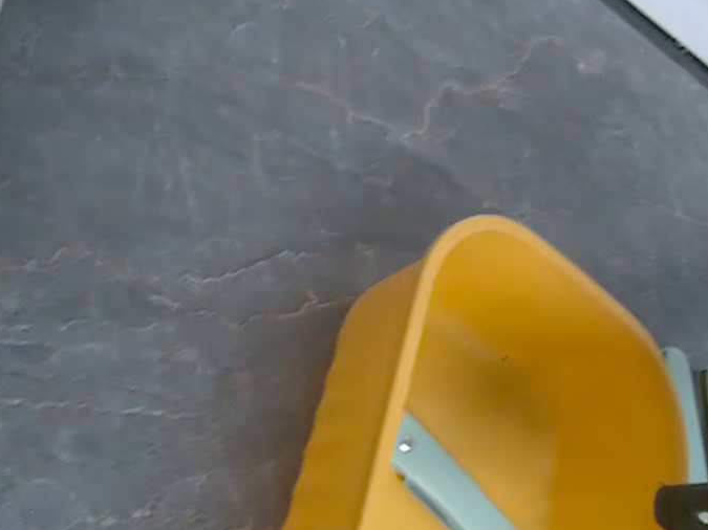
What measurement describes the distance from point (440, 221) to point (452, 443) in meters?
0.103

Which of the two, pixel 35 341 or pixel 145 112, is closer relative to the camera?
pixel 35 341

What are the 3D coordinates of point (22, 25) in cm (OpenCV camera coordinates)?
(-12.1, -8.1, 24.6)

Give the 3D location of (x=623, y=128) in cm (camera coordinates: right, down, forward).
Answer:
(16.9, -8.0, 49.3)

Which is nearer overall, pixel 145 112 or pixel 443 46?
pixel 145 112

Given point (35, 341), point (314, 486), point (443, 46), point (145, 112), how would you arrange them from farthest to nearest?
1. point (443, 46)
2. point (145, 112)
3. point (314, 486)
4. point (35, 341)

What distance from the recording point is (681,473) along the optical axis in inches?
12.73

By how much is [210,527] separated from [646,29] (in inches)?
18.46

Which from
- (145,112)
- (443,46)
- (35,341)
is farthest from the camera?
(443,46)

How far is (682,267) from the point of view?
1.635ft

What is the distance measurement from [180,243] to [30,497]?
0.336 feet

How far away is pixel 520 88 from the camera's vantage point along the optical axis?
432 millimetres

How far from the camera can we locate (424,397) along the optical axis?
32.1 centimetres

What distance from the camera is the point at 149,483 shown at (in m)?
0.235

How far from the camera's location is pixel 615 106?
1.616ft

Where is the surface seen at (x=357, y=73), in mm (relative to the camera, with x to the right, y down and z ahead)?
(-2, -84, 350)

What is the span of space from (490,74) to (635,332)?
16.5cm

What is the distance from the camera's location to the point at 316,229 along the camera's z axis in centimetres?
31.0

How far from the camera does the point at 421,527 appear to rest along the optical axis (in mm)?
302

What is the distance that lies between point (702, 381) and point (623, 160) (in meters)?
0.139

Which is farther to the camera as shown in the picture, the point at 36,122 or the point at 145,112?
the point at 145,112

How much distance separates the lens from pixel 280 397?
27.7cm

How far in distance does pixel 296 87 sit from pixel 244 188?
0.058m
